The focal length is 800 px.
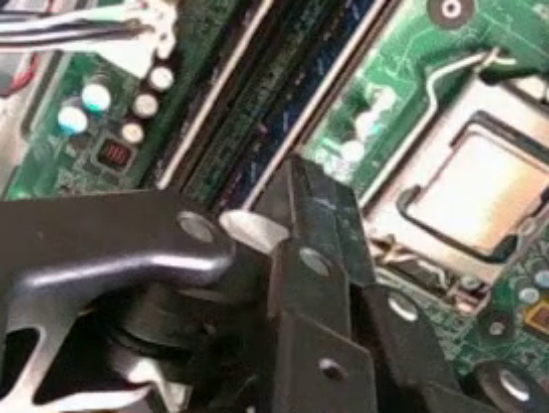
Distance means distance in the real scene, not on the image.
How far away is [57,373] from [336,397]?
0.135 ft

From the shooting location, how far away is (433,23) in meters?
0.212

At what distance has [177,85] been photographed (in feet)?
0.703

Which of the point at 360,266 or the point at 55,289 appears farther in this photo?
the point at 360,266

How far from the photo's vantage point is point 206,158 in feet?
0.730

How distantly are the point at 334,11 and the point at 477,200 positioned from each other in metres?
0.071

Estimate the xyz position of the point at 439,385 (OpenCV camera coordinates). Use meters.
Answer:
(0.023, 0.026, 0.113)

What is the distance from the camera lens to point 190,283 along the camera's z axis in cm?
11.3

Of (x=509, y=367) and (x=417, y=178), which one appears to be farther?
(x=417, y=178)

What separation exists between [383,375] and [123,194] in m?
0.045

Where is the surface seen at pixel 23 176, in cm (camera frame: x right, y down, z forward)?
(-7.5, -0.9, 23.5)

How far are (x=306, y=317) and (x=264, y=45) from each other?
0.388 feet

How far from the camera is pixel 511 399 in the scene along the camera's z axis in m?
0.118

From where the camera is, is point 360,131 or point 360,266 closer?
point 360,266

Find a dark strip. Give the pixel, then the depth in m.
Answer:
(336,7), 0.200 m

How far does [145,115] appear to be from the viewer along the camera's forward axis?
21.4 centimetres

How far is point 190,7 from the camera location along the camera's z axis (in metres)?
0.206

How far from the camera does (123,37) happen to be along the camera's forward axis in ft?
0.599
